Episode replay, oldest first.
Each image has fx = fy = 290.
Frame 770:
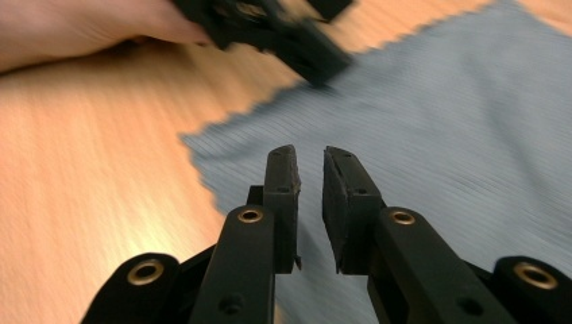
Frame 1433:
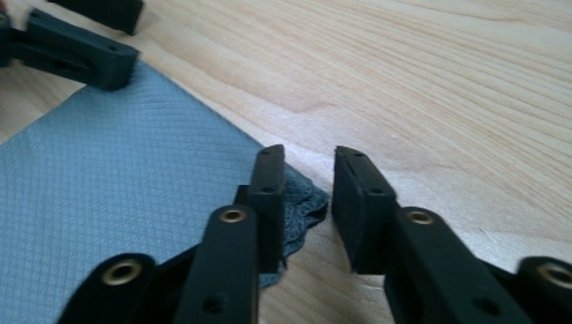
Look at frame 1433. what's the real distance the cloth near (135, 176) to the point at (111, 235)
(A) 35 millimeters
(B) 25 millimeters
(B) 25 millimeters
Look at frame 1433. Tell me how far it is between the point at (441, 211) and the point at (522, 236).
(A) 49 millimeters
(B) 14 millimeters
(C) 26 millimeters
(C) 26 millimeters
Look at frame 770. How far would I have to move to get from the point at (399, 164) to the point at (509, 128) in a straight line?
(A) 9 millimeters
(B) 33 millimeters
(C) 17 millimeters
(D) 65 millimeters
(D) 65 millimeters
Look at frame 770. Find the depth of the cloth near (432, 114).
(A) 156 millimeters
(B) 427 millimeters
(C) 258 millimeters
(A) 156 millimeters
